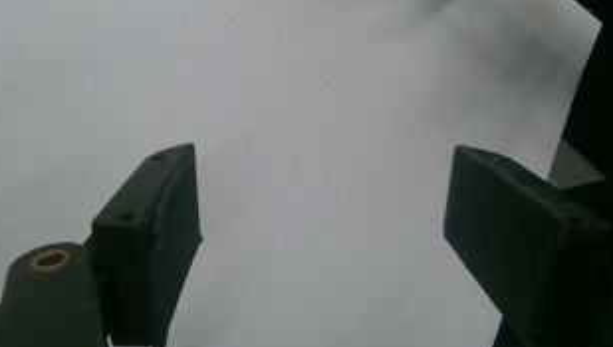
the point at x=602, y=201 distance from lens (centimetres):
32.2
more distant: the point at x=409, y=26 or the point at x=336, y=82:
point at x=409, y=26
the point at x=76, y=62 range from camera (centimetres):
18.6
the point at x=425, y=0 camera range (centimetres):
35.8
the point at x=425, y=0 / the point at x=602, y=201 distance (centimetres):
20.2
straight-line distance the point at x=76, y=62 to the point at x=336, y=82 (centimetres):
14.0
